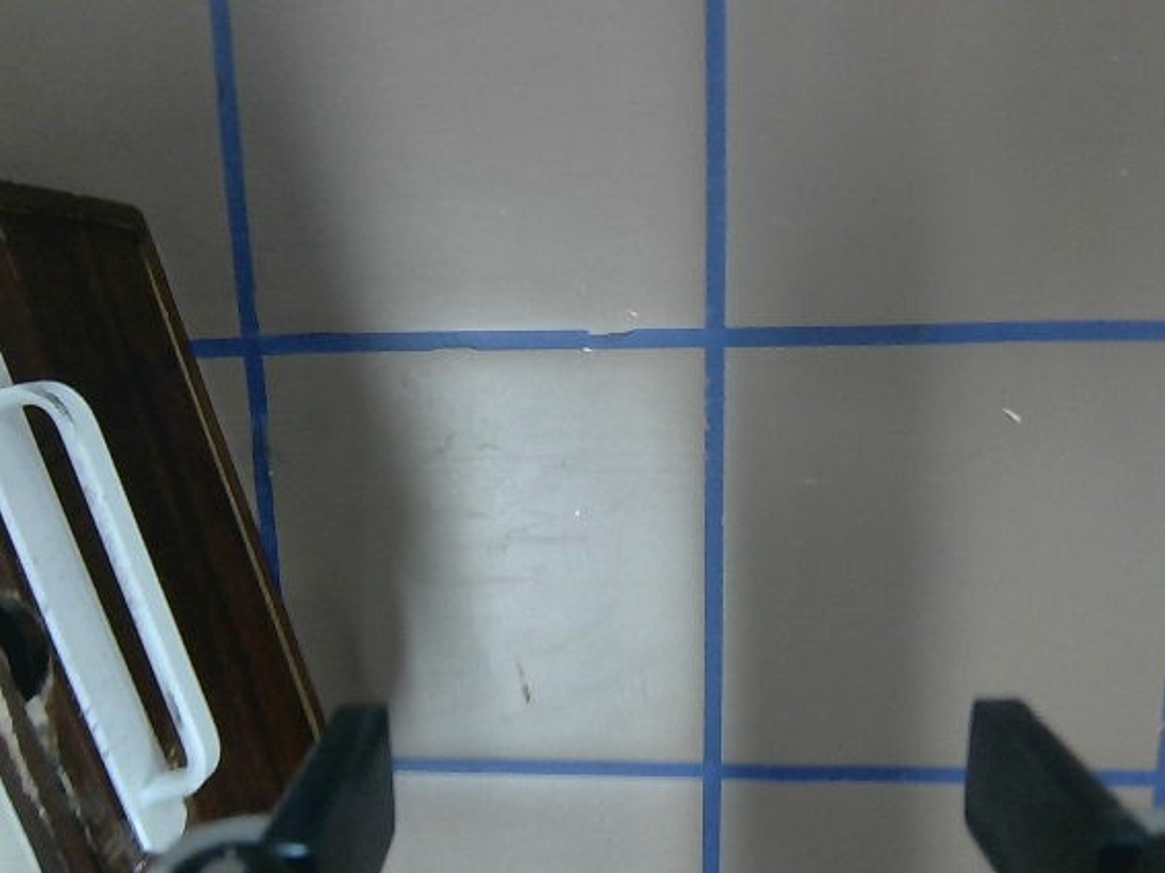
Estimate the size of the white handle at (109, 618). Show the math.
Actual span ≈ 16.4 cm
Edges: (14, 384), (183, 798)
Span in pixels = √((183 − 14)² + (798 − 384)²) = 447 px
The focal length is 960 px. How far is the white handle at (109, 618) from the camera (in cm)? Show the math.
Depth = focal length × actual span ÷ span in pixels = 960 × 16.4 ÷ 447 = 35.2 cm
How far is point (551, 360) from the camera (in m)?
0.484
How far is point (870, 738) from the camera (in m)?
0.514
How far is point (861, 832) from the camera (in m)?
0.526
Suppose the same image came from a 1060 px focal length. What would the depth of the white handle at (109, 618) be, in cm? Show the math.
Depth = focal length × actual span ÷ span in pixels = 1060 × 16.4 ÷ 447 = 38.9 cm
